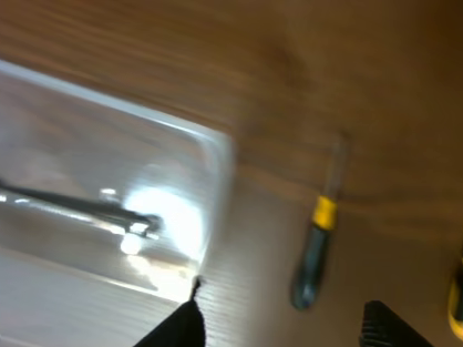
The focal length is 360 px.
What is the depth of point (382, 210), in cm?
30.2
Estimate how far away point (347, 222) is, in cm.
30.5
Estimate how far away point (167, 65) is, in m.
0.277
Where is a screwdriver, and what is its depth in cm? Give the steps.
Location: (310, 267)
Endpoints: (298, 309), (348, 142)
Span in pixels = sqrt((348 - 298)^2 + (309 - 142)^2) = 174 px
Real span: about 14.6 cm
Distance = focal length * real span / span in pixels = 360 * 14.6 / 174 = 30.2 cm
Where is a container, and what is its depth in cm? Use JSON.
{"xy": [81, 179], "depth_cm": 30.1}
